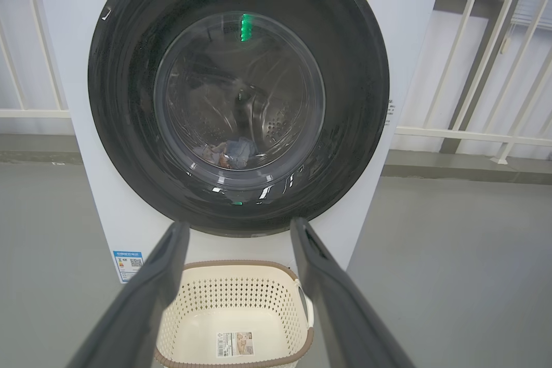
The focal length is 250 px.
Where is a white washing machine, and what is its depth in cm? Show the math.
Pixel: (235, 95)
Edges: (78, 140), (390, 140)
Size in pixels = 390 - 78 = 312 px
True size ≈ 57.7 cm
Depth = focal length * true size / size in pixels = 250 * 57.7 / 312 = 46.2 cm
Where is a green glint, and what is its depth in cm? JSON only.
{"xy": [246, 18], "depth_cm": 37.8}
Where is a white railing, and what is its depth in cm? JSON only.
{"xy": [508, 135], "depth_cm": 135.3}
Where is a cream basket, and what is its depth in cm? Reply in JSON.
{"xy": [239, 295], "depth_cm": 60.7}
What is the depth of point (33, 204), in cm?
93.1
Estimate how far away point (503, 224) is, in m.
0.977
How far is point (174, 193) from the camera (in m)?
0.484
